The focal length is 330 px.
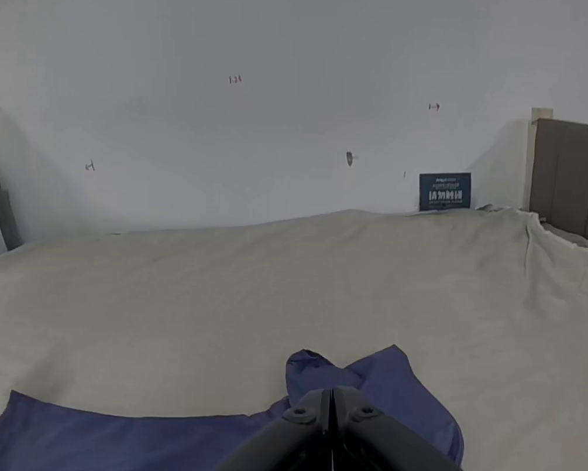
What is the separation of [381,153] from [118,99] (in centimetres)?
93.6

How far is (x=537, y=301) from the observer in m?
0.45

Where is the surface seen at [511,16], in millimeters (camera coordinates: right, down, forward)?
(662, -717, 753)

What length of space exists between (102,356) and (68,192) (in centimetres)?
101.8

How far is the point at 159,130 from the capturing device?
1058 millimetres

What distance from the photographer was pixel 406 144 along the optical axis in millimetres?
969

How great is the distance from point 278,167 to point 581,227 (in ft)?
2.89

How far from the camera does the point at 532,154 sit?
84.3 cm

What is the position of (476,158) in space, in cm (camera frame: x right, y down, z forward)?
(58.3, -25.6, 94.6)

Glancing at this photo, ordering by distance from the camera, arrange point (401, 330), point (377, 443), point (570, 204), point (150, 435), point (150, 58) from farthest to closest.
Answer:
point (150, 58)
point (570, 204)
point (401, 330)
point (150, 435)
point (377, 443)

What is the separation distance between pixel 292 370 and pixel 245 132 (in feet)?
2.67

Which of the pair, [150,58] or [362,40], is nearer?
[362,40]

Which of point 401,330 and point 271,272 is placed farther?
point 271,272

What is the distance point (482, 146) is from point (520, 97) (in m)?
0.22

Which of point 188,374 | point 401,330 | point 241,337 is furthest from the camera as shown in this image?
point 241,337

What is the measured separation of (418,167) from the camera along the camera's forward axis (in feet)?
3.25

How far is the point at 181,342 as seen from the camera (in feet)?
1.67

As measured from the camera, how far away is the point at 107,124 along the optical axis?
107.4cm

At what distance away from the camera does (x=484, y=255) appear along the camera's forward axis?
0.63 m

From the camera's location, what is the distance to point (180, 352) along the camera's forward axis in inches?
19.15

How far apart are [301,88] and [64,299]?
2.853 ft

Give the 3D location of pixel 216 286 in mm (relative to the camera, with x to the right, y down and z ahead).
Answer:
(-163, 103, 675)

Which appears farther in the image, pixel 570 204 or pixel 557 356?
pixel 570 204
